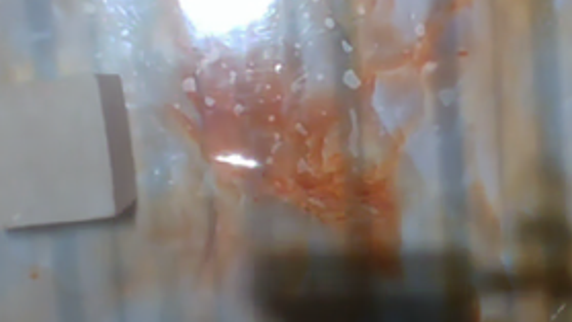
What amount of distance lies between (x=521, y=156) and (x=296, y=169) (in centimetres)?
10.4

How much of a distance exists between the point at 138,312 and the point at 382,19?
0.576ft

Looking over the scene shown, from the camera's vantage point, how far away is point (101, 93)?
364mm

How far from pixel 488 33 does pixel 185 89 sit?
0.14 m

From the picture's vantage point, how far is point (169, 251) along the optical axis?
0.43 m

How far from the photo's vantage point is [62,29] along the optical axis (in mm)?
415

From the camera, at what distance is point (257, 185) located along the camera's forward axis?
0.43m

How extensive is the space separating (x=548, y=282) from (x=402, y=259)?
0.07 meters

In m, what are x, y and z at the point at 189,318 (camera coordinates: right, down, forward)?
(-0.045, 0.074, 0.430)

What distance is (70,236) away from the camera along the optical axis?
1.390 ft

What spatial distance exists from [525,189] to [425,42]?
0.08 meters

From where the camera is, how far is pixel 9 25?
41.4 centimetres

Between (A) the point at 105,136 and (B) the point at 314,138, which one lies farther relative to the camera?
(B) the point at 314,138

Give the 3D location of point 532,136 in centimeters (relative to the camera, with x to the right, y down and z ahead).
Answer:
(11.3, -1.1, 43.0)

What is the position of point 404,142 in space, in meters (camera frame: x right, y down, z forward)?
(0.054, -0.008, 0.427)

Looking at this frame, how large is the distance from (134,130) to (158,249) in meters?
0.06

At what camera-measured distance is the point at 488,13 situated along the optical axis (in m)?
0.42

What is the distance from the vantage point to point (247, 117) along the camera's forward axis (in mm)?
423

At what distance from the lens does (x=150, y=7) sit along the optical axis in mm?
416

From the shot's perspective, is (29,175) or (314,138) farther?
(314,138)
